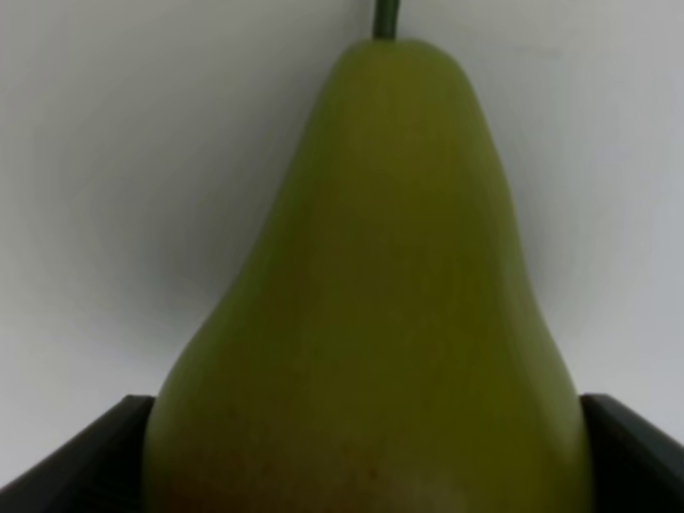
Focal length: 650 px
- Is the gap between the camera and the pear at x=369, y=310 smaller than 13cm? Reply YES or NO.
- YES.
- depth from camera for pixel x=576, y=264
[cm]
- 13.8cm.
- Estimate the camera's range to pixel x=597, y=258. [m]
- 0.137m.
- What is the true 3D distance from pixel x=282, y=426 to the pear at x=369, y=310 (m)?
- 0.018m.
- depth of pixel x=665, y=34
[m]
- 0.114m.
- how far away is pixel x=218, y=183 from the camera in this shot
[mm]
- 130mm.
